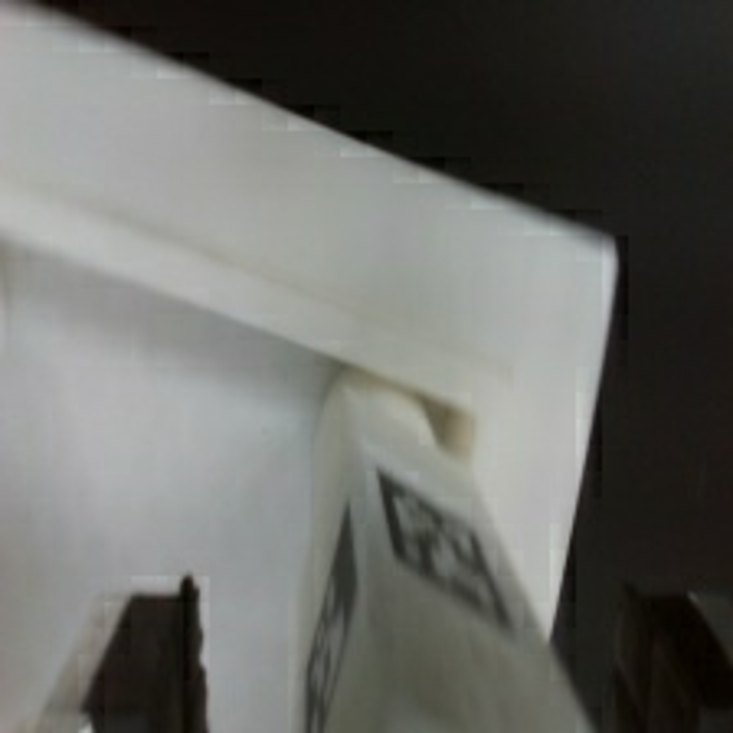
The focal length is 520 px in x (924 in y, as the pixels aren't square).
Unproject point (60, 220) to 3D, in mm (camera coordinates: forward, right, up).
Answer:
(111, -66, 17)

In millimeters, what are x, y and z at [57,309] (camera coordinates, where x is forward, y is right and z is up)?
(137, -83, 8)

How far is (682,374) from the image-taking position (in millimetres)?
154

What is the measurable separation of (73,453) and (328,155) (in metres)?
0.087

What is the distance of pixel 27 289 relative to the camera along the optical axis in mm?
135

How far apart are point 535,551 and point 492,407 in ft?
0.078

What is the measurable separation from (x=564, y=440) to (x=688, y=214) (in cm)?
6.1

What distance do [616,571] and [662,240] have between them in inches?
2.28

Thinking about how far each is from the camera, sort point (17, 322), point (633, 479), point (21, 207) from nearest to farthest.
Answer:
1. point (21, 207)
2. point (17, 322)
3. point (633, 479)

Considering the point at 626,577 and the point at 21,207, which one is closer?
the point at 21,207

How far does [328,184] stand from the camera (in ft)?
0.373

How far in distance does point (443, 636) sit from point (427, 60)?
0.311ft

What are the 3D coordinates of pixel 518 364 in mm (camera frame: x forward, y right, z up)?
(122, 35, -1)

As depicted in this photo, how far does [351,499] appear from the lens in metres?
0.092

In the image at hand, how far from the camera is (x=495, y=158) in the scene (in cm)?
14.2

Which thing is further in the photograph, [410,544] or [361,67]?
[361,67]

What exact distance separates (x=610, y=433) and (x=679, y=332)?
26 millimetres

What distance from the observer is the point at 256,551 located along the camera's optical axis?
0.149 m

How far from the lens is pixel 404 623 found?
0.068m

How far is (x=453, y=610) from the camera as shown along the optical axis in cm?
7.5

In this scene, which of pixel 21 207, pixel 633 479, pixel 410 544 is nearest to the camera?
pixel 410 544

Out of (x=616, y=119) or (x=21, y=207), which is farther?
(x=616, y=119)

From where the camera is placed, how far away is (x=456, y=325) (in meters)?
0.120
